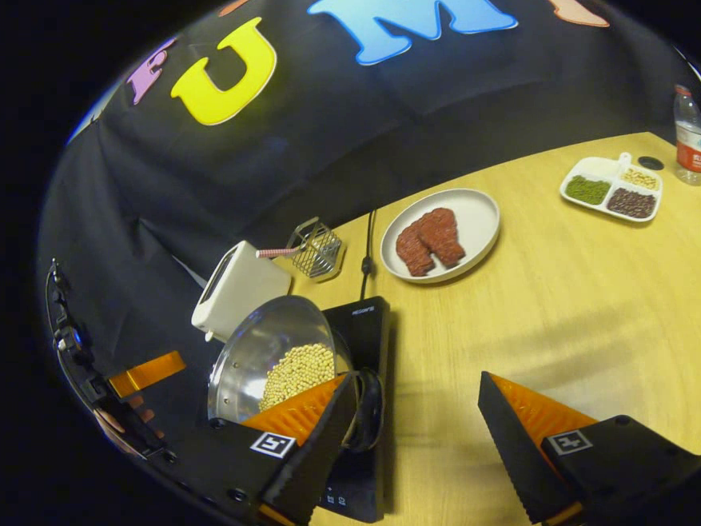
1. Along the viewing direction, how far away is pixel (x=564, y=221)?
265 mm.
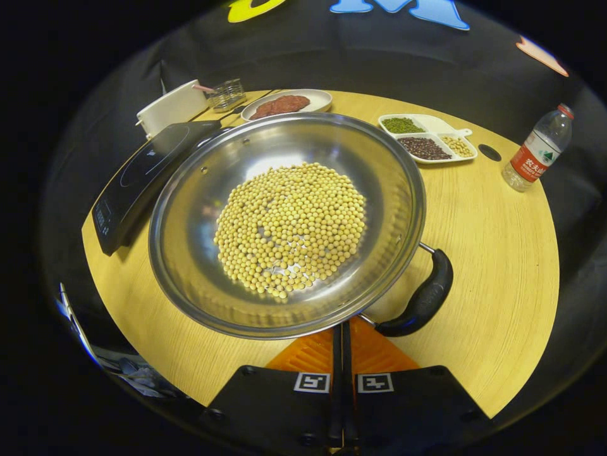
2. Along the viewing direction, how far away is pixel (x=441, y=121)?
300 mm.
